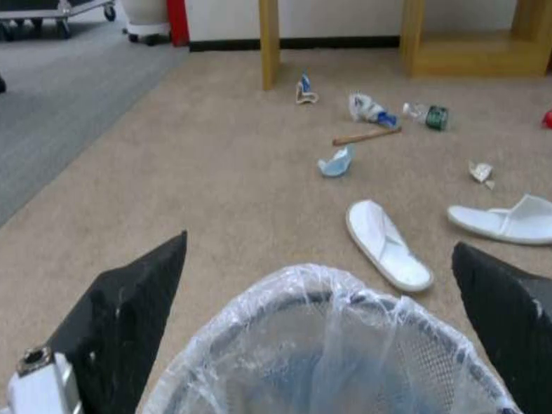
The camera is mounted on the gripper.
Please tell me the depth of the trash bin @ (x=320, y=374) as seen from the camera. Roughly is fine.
~30 centimeters
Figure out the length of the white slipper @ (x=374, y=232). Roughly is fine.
~24 centimeters
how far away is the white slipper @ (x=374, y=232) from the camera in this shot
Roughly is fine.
~75 centimeters
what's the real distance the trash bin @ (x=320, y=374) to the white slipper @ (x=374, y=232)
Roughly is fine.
~49 centimeters
